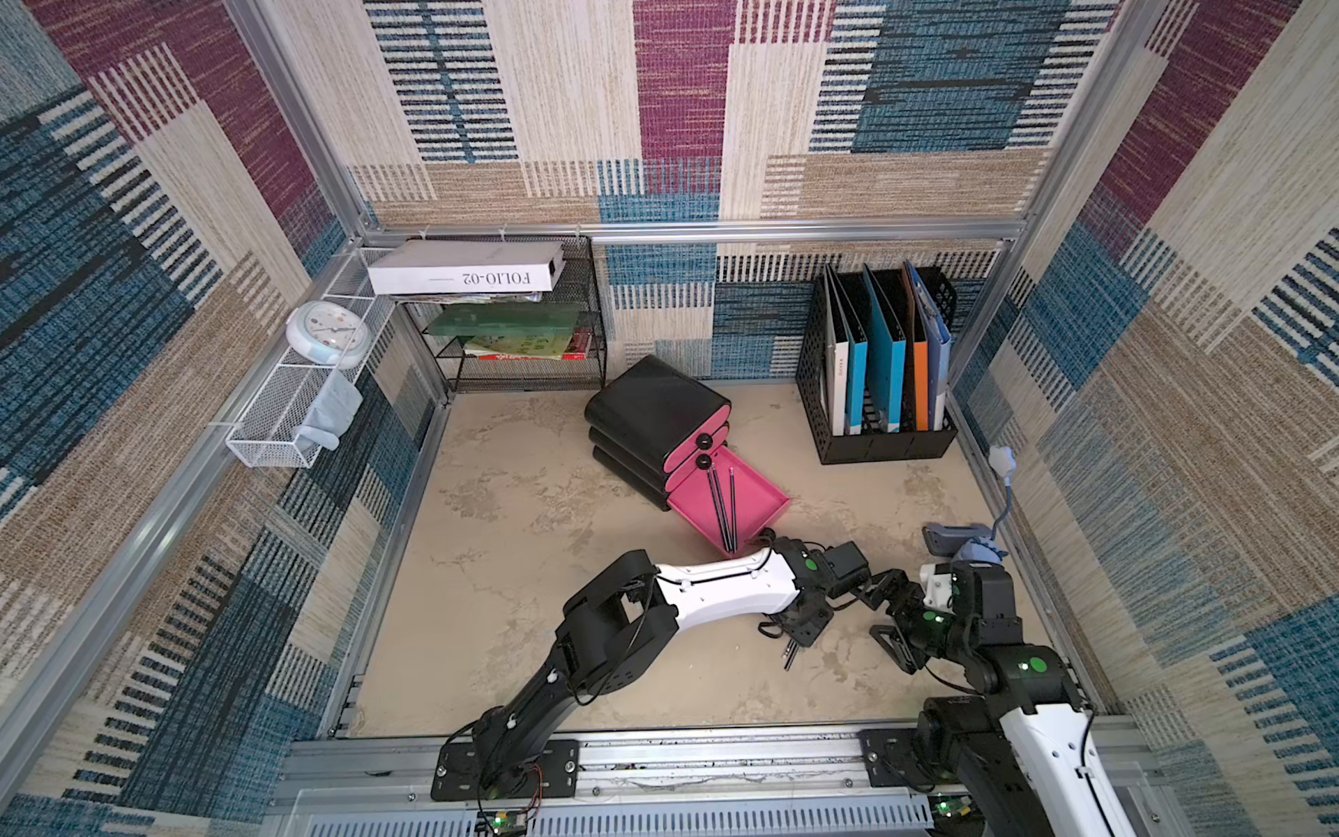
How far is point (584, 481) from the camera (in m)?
1.064
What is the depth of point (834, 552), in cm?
70.1
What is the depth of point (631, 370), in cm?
101.1
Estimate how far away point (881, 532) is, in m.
0.988
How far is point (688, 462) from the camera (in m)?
0.949
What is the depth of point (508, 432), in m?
1.159
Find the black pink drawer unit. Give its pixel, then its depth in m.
(669, 448), 0.884 m
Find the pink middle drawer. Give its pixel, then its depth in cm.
(686, 467), 94.9 cm
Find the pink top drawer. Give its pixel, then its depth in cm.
(704, 432), 92.4 cm
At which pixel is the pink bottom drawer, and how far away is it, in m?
(759, 499), 1.019 m
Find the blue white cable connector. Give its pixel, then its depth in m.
(1002, 460), 0.799 m
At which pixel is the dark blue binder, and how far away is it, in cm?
(935, 328), 90.0 cm
